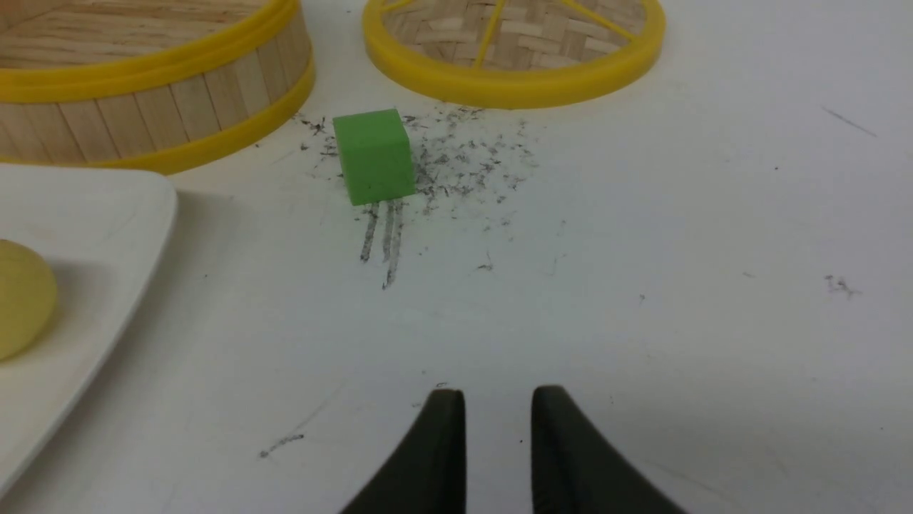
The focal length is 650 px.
**Question:** Grasp planning: width of the green cube?
(A) 34 mm
(B) 17 mm
(C) 8 mm
(D) 4 mm
**Answer:** A

**Question:** Please tell me the depth of the green cube as seen from the camera.
(A) 195 mm
(B) 320 mm
**Answer:** B

